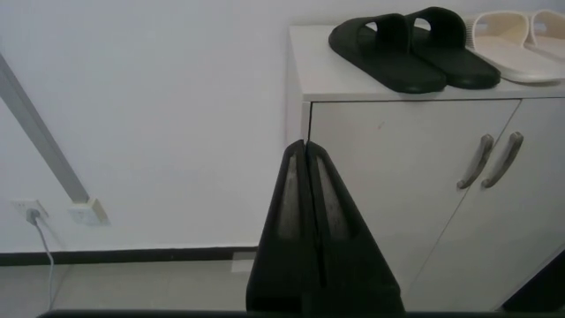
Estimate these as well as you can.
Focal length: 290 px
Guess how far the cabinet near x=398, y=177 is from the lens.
About 38.4 centimetres.
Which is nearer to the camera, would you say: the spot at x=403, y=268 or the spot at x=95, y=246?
The spot at x=403, y=268 is the nearer one.
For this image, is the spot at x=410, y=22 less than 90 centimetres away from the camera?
Yes.
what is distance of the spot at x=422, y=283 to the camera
About 59.5 centimetres.
